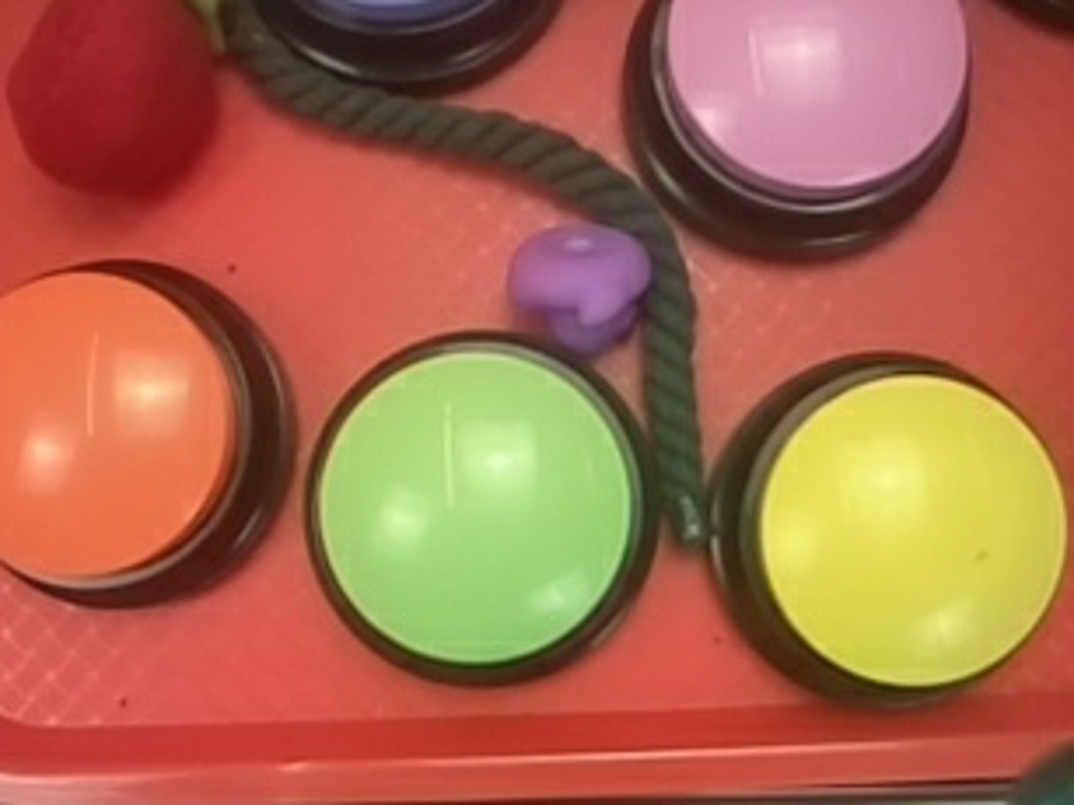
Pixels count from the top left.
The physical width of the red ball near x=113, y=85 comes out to 44mm.
